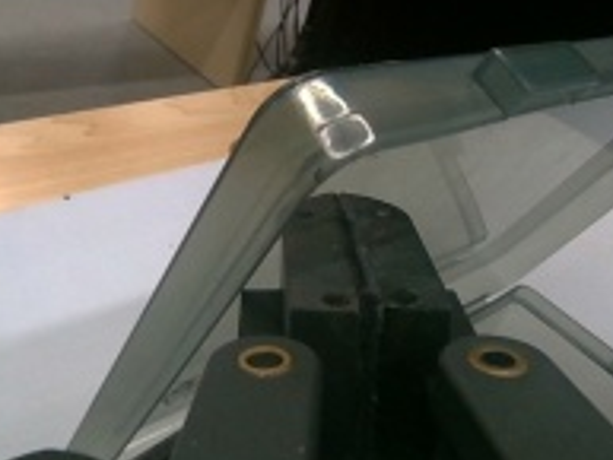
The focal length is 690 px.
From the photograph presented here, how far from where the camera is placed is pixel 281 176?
0.086 metres

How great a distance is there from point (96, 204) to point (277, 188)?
24.6cm

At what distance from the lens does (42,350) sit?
240mm

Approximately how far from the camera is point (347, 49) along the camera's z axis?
148.2cm

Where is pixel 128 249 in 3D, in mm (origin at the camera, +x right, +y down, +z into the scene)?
(-78, 8, 297)

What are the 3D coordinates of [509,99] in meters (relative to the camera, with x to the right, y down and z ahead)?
(0.030, -0.020, 0.105)

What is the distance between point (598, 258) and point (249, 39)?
1.595 meters

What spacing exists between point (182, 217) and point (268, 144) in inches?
9.66

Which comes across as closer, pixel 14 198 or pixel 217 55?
pixel 14 198

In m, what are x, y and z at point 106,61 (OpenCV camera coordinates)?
(-0.581, -0.487, 1.964)

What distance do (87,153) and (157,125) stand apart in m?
0.060

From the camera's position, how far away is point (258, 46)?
1.896m

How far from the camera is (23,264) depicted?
10.67 inches

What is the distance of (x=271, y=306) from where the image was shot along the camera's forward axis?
90mm

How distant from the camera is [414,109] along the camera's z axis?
9.2 centimetres

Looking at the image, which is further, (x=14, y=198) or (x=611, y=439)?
(x=14, y=198)

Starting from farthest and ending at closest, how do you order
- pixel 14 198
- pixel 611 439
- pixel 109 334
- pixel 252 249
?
pixel 14 198
pixel 109 334
pixel 252 249
pixel 611 439

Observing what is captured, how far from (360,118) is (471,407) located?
0.121 feet

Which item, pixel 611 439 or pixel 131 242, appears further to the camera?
pixel 131 242

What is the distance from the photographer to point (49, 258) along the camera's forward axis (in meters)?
0.278

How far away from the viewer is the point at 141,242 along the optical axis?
0.989 ft

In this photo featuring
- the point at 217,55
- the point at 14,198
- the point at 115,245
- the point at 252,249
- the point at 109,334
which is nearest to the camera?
the point at 252,249

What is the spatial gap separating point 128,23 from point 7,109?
696 mm
